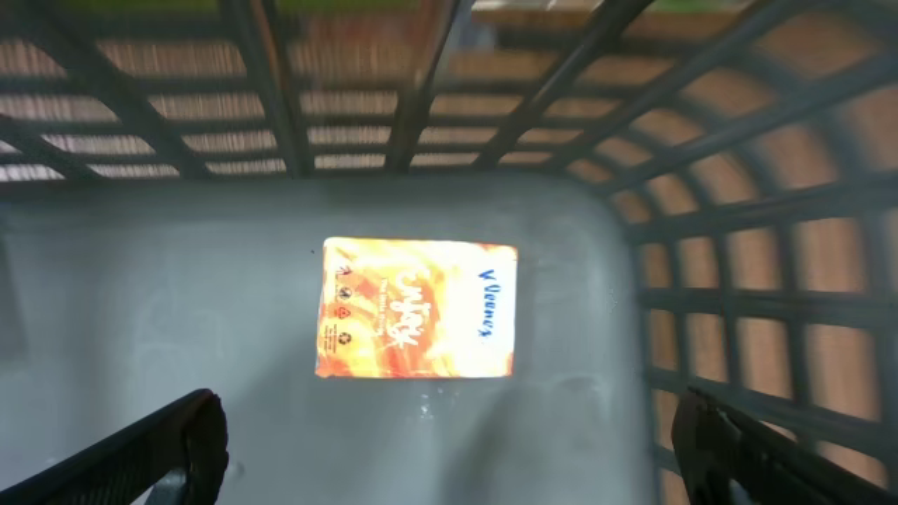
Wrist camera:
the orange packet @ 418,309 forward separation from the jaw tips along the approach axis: 3.1 inches.
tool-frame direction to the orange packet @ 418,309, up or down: Down.
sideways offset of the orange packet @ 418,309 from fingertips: Left: 0.4 inches.
